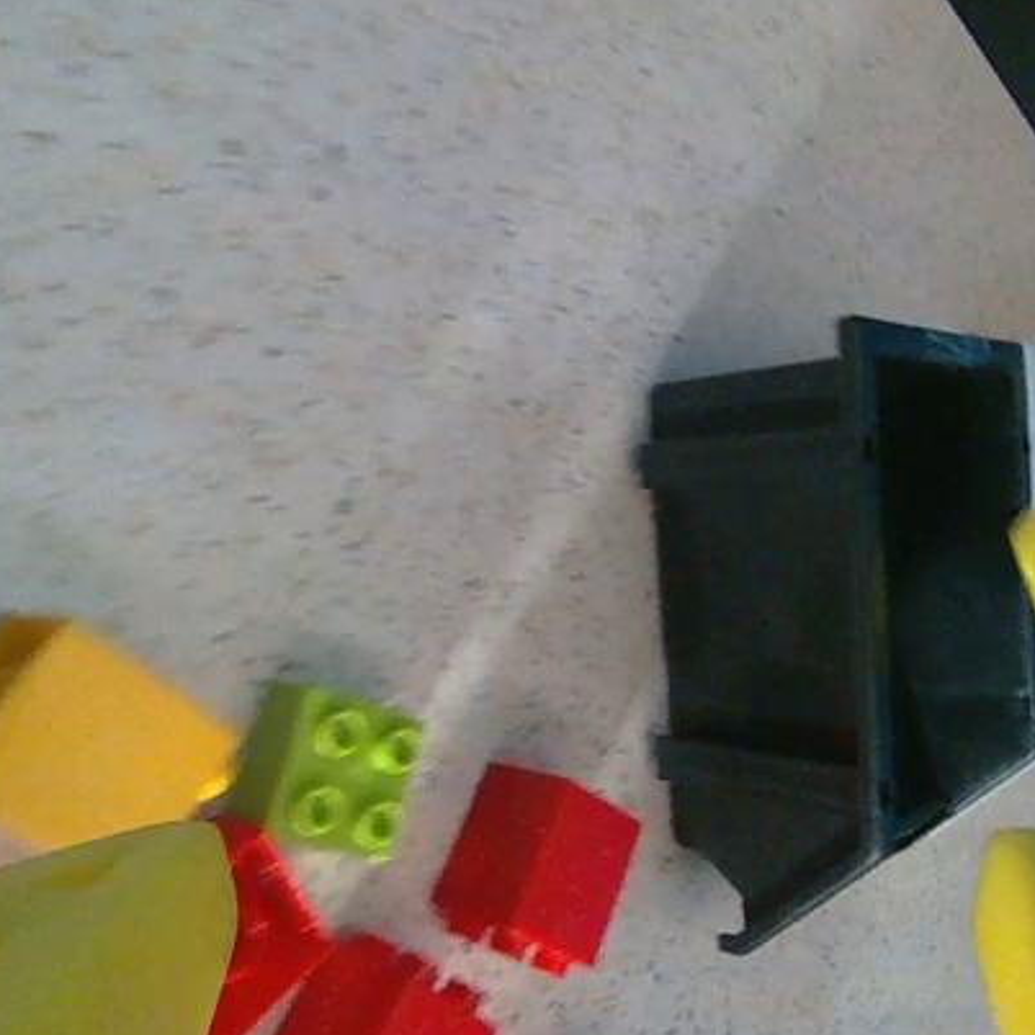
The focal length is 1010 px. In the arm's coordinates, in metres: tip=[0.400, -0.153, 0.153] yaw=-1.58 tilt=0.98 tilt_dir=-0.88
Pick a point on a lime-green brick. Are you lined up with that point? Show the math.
Lime-green brick: pixel (325, 768)
Going straight down, the gripper lands at: (114, 753)
Gap right in the image: about 0.048 m
Gap up in the image: about -0.010 m
Image right, in the arm's axes = (cos(yaw), sin(yaw)) = (cos(-1.58), sin(-1.58)) = (-0.009, -1.000)
Image up, in the arm's axes = (-sin(yaw), cos(yaw)) = (1.000, -0.009)
Move = gap right * image right + gap up * image up = 0.048 * (-0.009, -1.000) + (-0.010) * (1.000, -0.009) = (-0.010, -0.048) m
Target = tip + move = (0.400, -0.153) + (-0.010, -0.048) = (0.390, -0.201) m
Distance to move = sqrt((-0.010)^2 + (-0.048)^2) = 0.049 m
Lined up (within 0.02 m)? 0.049 >= 0.02, so no
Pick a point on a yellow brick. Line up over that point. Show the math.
Yellow brick: pixel (57, 740)
Going straight down, the gripper lands at: (114, 753)
Gap right in the image: about -0.009 m
Gap up in the image: about 0.003 m
Image right, in the arm's axes = (cos(yaw), sin(yaw)) = (cos(-1.58), sin(-1.58)) = (-0.009, -1.000)
Image up, in the arm's axes = (-sin(yaw), cos(yaw)) = (1.000, -0.009)
Move = gap right * image right + gap up * image up = -0.009 * (-0.009, -1.000) + 0.003 * (1.000, -0.009) = (0.003, 0.009) m
Target = tip + move = (0.400, -0.153) + (0.003, 0.009) = (0.403, -0.144) m
Distance to move = sqrt(0.003^2 + 0.009^2) = 0.009 m
Lined up before moving (within 0.02 m)? 0.009 < 0.02, so yes
